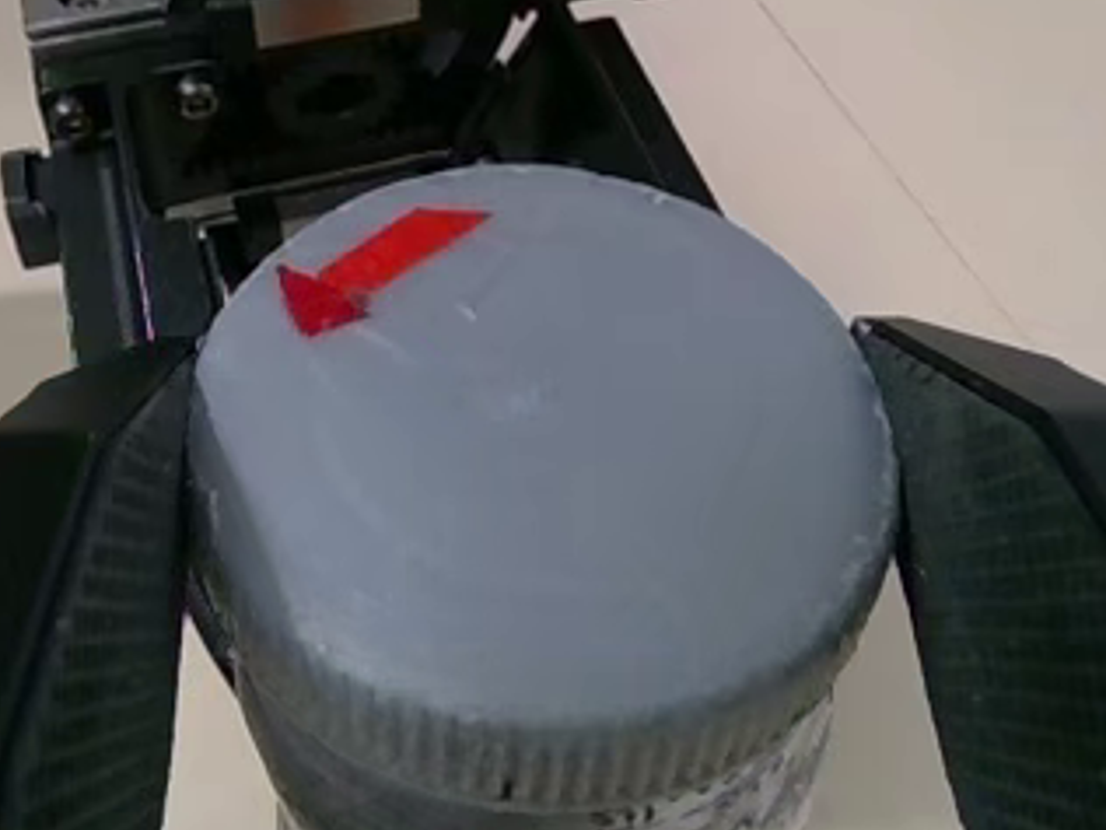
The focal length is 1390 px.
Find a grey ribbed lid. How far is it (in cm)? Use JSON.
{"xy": [544, 523], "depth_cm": 8.8}
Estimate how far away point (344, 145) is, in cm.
16.7
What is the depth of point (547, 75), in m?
0.165
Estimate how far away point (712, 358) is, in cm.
9.8
